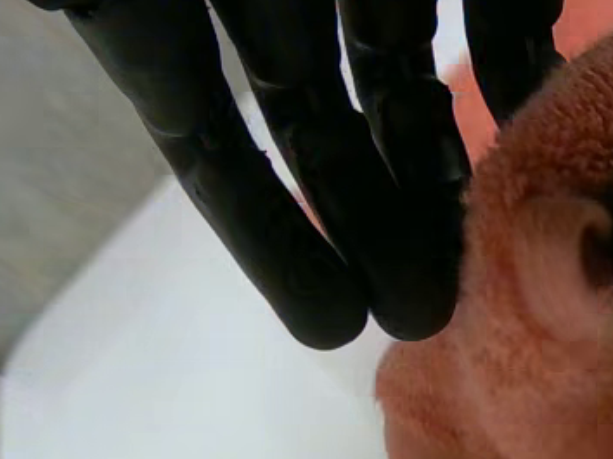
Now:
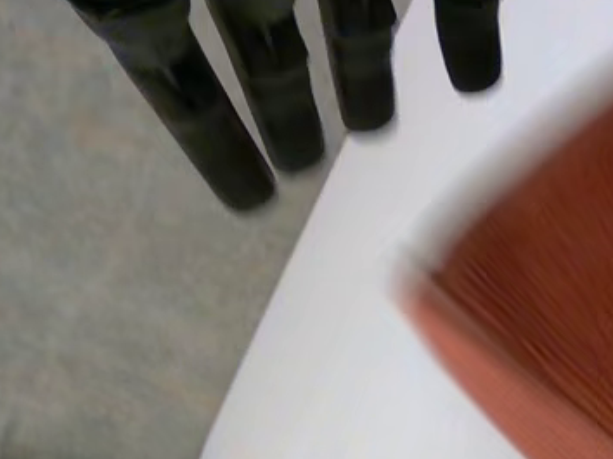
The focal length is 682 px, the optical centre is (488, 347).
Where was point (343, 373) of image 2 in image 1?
[179, 285]
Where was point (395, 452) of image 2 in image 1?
[200, 356]
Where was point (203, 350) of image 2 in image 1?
[55, 236]
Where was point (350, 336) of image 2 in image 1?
[195, 256]
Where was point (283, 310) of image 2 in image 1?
[144, 221]
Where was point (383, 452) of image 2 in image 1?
[190, 355]
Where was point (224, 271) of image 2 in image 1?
[97, 169]
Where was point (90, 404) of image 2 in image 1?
out of view
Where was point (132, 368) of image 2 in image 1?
out of view
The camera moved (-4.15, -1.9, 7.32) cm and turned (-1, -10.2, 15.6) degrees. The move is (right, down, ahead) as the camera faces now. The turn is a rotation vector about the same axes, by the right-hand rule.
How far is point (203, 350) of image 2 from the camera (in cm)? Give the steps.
Same point in image 1: (55, 236)
Lens distortion: small
With the camera's turn undone = (55, 236) rotated by (1, 10.2, -15.6) degrees = (194, 329)
Parallax in y = 329 - 350 = -21 px
Pixels from centre = 329 - 347 = -18 px
Depth = (focal length × move down - pixels from centre × move ahead) / parallax = (682 × (-1.9) - (-18) × 7.32) / (-21) = (-1295.8 - (-131.76)) / (-21) = -1164.04 / (-21) = 55.4 cm
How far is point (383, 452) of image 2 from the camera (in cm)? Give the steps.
Same point in image 1: (190, 355)
Lens distortion: small
With the camera's turn undone = (190, 355) rotated by (1, 10.2, -15.6) degrees = (335, 402)
Parallax in y = 402 - 452 = -50 px
Pixels from centre = 402 - 347 = 55 px
Depth = (focal length × move down - pixels from centre × move ahead) / parallax = (682 × (-1.9) - 55 × 7.32) / (-50) = (-1295.8 - 402.6) / (-50) = -1698.4 / (-50) = 34.0 cm
